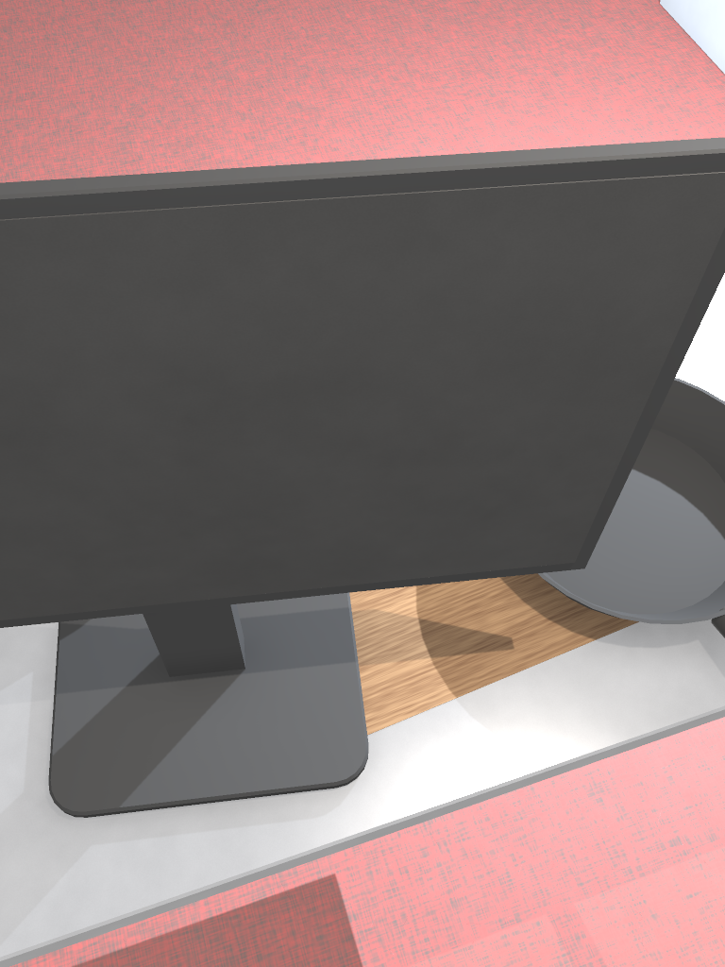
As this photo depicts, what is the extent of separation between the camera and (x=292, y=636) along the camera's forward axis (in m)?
0.682

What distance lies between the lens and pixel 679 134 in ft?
8.059

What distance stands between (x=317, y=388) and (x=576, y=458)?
0.490 feet

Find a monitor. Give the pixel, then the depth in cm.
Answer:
(314, 427), 41.7 cm

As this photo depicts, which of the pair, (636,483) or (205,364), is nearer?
(205,364)

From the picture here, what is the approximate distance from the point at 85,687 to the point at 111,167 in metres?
1.983

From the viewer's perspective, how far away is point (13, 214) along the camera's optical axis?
0.301 m

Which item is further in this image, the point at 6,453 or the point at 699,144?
the point at 6,453

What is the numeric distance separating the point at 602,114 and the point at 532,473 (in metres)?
2.330

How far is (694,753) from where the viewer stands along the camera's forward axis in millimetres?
1540

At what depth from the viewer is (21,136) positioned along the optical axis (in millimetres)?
2401

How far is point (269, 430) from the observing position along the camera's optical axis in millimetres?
414

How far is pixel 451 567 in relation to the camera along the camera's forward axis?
21.64 inches

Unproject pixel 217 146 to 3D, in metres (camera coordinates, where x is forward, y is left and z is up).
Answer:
(2.393, 0.379, 0.880)

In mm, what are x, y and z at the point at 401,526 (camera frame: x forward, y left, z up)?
(502, -21, -24)

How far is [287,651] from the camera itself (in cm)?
67.6

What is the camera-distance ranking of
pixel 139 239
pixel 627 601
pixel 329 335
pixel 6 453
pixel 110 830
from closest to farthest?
pixel 139 239 → pixel 329 335 → pixel 6 453 → pixel 110 830 → pixel 627 601

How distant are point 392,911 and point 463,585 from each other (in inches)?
35.02
